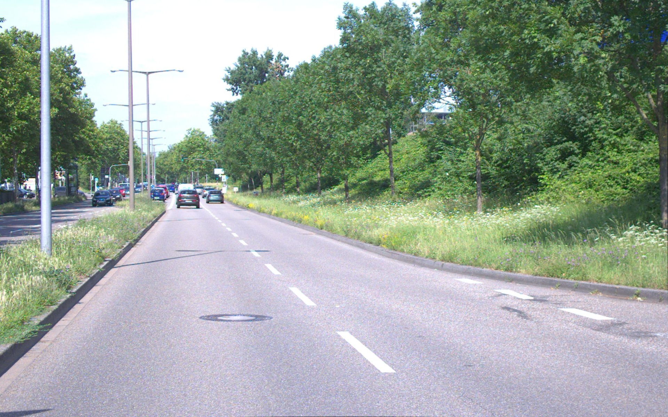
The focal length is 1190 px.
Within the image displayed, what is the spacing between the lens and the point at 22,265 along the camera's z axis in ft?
51.5

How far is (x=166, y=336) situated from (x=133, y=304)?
330 centimetres

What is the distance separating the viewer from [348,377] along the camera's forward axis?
9280 mm

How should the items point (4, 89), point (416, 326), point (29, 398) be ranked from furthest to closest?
point (4, 89) → point (416, 326) → point (29, 398)

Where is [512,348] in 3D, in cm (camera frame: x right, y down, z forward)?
(168, 133, 1111)

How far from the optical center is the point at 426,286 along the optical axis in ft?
60.5

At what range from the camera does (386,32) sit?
49.6m

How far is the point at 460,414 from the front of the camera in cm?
778

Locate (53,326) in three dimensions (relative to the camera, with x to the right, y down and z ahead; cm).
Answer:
(-274, 120, 1175)

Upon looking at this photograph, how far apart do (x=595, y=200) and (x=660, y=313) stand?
17236 millimetres

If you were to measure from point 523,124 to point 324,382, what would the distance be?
1396 inches

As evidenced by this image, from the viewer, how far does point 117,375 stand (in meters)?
9.33

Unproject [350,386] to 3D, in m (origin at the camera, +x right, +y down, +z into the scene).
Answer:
(0.14, 1.34, 8.80)

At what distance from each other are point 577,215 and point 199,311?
1829 cm

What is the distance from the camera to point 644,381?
30.0 ft

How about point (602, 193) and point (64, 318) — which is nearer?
point (64, 318)

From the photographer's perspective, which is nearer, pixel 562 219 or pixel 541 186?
pixel 562 219

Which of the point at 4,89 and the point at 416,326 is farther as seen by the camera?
the point at 4,89

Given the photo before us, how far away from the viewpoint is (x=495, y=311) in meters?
14.8

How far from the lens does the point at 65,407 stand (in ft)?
25.9

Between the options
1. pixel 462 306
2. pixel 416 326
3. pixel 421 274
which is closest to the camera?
pixel 416 326

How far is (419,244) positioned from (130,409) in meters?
19.0

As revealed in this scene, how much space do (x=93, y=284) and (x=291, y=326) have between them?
5.17 m
